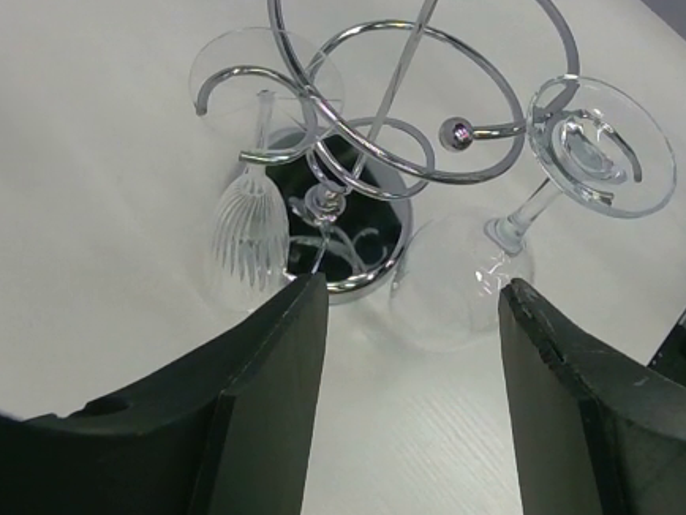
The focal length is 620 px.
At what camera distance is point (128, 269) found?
0.45 meters

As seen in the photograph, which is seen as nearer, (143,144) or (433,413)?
(433,413)

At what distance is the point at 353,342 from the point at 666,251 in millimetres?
313

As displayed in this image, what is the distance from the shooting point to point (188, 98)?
1.673 feet

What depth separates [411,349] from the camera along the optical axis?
0.47 m

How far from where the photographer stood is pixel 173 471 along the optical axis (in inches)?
2.43

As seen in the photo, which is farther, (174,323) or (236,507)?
(174,323)

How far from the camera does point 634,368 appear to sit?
88 mm

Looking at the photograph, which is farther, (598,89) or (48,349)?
(48,349)

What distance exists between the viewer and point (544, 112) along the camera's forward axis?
240 millimetres

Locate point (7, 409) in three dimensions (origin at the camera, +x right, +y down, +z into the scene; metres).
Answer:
(-0.203, 0.092, 0.402)

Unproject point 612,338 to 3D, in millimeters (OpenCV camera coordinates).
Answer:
(226, 69, 503)

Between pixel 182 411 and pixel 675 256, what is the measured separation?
0.58 metres

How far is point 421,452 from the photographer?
440 millimetres

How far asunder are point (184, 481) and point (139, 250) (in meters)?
0.41

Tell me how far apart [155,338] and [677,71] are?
605 millimetres

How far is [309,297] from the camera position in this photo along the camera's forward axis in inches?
5.13
